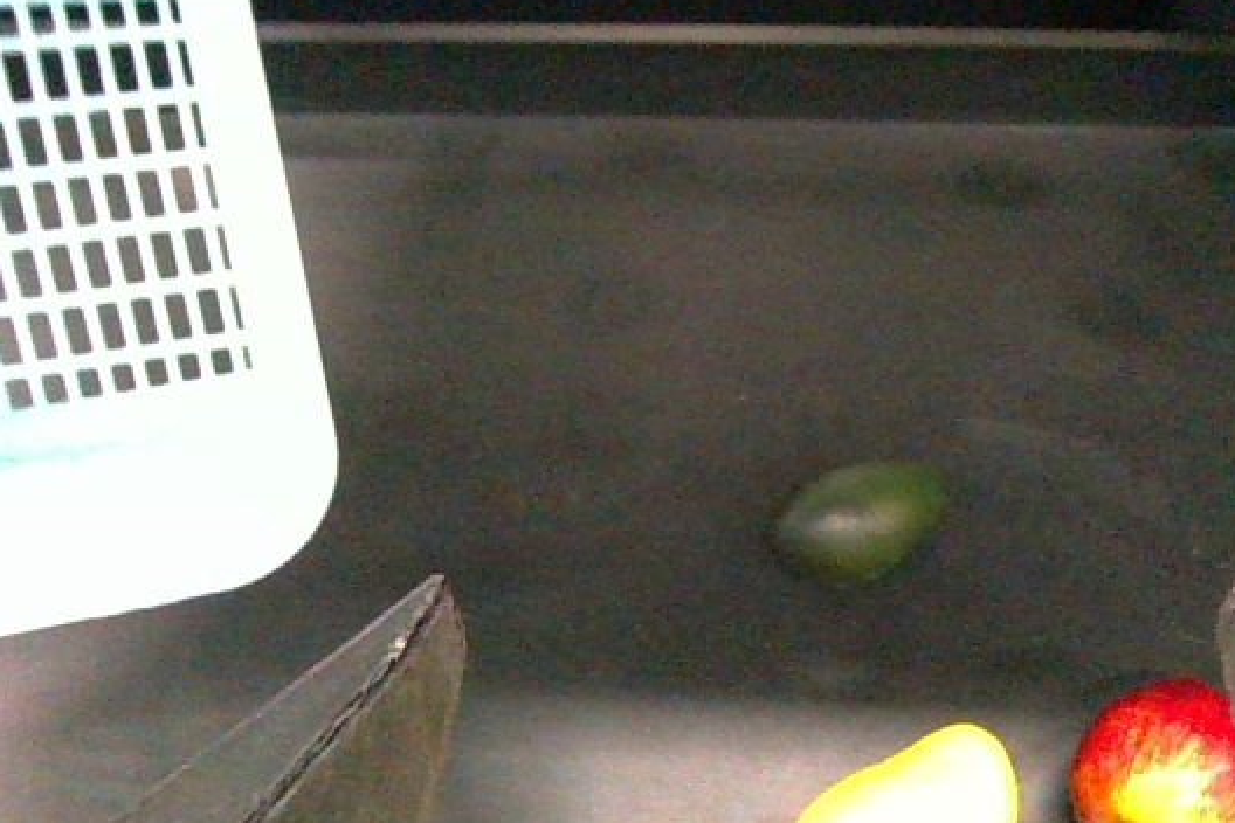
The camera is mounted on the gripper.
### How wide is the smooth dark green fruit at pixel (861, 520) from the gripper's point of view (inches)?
3.0

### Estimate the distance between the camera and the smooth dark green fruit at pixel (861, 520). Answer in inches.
17.9

